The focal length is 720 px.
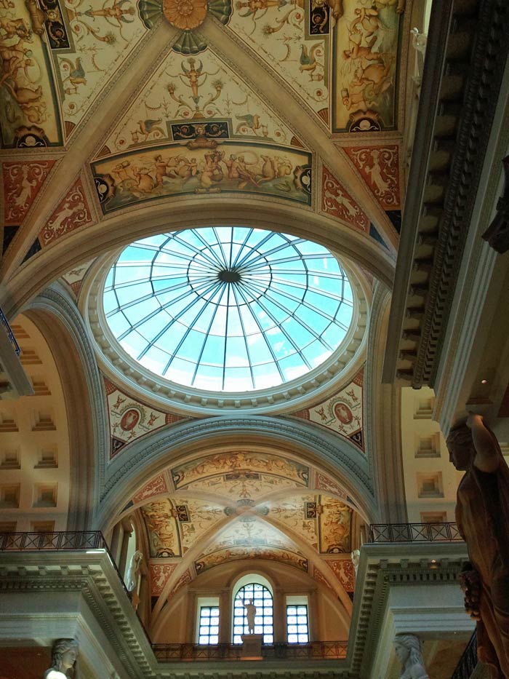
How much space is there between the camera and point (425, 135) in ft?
23.1

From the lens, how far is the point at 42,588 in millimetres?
13648

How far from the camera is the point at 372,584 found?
45.4ft

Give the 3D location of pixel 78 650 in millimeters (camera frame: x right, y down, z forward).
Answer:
(-3173, 5610, 13000)

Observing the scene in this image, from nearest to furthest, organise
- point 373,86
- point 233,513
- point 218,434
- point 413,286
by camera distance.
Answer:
1. point 413,286
2. point 373,86
3. point 218,434
4. point 233,513

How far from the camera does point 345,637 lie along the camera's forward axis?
1938 cm

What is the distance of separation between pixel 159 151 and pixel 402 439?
8104mm

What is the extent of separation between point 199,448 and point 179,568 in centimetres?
551

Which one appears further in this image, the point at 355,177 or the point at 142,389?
the point at 142,389

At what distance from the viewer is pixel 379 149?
1047cm

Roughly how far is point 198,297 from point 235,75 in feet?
25.5

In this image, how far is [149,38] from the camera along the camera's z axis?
9.98 m

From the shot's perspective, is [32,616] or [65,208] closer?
[65,208]

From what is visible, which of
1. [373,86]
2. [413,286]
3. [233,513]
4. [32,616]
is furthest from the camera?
[233,513]

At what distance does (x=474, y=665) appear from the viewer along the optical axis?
38.5 ft

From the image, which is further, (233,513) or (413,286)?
(233,513)

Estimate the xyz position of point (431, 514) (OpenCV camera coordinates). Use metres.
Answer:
(3.72, 3.67, 15.12)

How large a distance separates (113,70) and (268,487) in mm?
11452

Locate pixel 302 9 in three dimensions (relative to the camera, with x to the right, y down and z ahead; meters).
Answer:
(0.64, -4.40, 9.59)

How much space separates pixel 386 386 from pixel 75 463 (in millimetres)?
6989

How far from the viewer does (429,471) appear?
15.5 m

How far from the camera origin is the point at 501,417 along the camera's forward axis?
827cm

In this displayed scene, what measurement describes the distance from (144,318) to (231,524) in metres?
6.59
